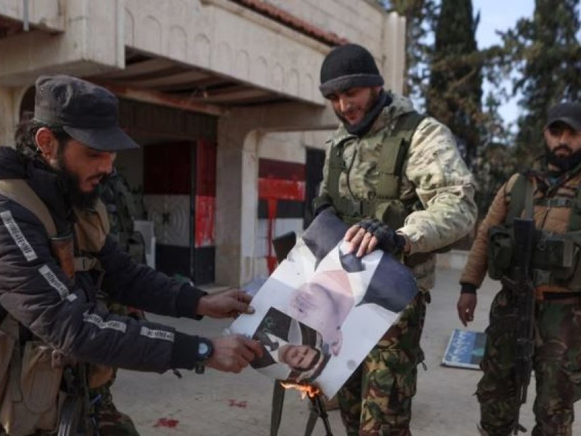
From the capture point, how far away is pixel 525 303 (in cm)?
251

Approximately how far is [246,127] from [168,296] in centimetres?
581

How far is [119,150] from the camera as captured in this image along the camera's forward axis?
5.01 ft

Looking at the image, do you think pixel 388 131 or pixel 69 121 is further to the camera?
pixel 388 131

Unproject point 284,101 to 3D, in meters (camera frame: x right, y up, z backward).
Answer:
(-0.07, 1.48, -7.21)

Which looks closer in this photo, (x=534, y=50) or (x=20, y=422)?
(x=20, y=422)

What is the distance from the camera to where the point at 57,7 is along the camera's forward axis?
3906 mm

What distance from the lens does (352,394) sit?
2307 millimetres

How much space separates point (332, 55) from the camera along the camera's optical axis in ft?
6.79

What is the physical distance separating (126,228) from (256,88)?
10.7 ft

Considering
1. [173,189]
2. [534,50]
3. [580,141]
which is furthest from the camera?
[534,50]

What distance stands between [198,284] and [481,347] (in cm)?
391

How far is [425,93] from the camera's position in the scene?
50.9 ft

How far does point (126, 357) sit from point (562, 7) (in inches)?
604

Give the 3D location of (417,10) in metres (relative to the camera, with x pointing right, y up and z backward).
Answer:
(3.56, 5.81, -15.96)

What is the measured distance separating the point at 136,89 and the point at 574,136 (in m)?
4.93

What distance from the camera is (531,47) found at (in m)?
13.7

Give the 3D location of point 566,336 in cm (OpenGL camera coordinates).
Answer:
(120, -51, -248)

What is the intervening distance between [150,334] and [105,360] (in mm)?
128

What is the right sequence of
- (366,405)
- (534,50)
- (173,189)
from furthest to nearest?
(534,50) → (173,189) → (366,405)

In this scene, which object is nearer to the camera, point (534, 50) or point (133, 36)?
point (133, 36)

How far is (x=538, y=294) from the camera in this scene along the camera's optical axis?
2574 millimetres

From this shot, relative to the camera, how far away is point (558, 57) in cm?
1396
